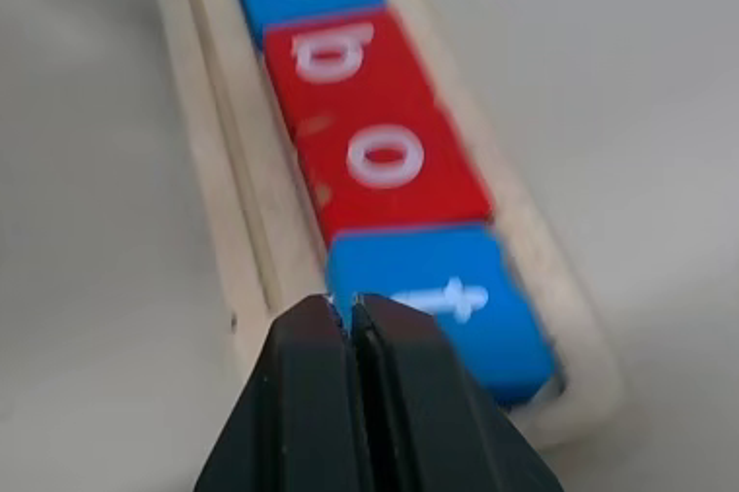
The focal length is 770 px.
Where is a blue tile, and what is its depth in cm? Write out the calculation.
Position in the image: (448, 271)
Endpoints: (342, 235), (549, 347)
Apparent size = sqrt((549 - 342)^2 + (347 - 235)^2) = 235 px
Physical size: about 4.0 cm
Distance = focal length * physical size / apparent size = 770 * 4.0 / 235 = 13.1 cm
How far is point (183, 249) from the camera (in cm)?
15.6
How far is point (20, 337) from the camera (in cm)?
14.6
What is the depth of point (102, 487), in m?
0.128
